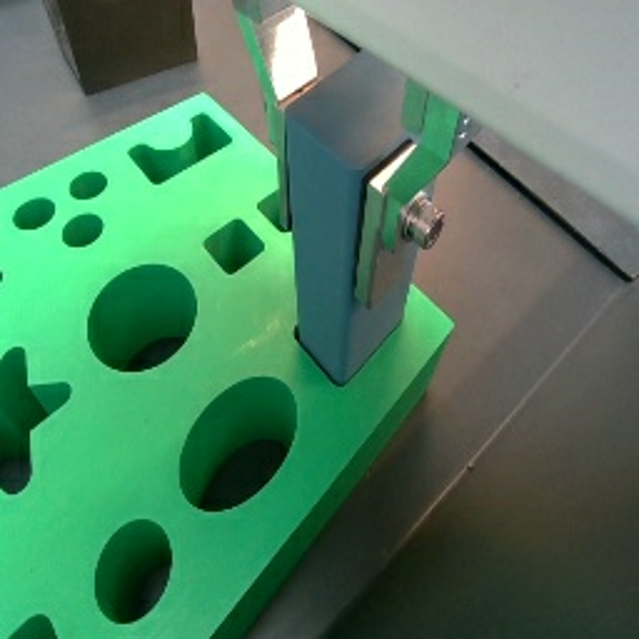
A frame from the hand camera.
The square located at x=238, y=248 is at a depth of 24.4 centimeters.
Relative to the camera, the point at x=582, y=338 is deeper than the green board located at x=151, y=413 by 10.1 centimeters.
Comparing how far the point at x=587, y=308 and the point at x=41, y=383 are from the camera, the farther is the point at x=587, y=308.
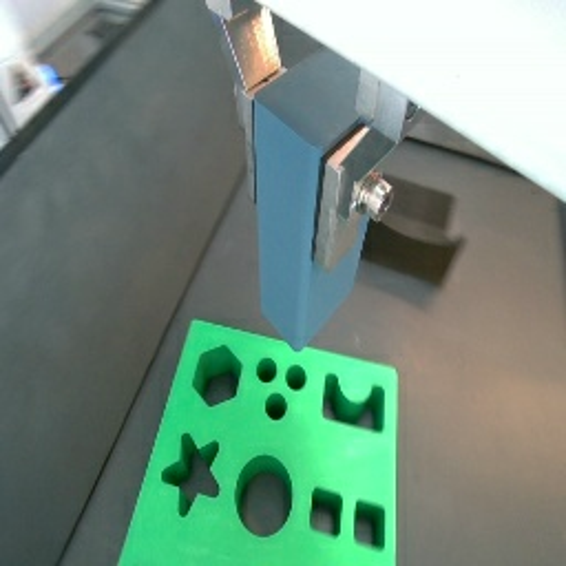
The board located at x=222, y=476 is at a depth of 32.1 centimeters.
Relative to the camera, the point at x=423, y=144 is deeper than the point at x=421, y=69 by 53.7 centimeters.
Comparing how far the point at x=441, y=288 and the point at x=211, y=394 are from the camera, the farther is the point at x=441, y=288.
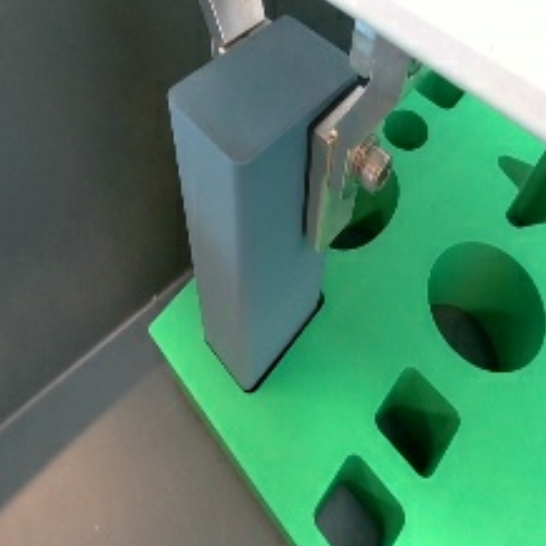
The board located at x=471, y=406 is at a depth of 16.5 centimeters.
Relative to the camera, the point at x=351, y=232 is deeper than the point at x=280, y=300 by 10.7 centimeters.
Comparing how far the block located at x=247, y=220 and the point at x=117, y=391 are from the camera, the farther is the point at x=117, y=391.
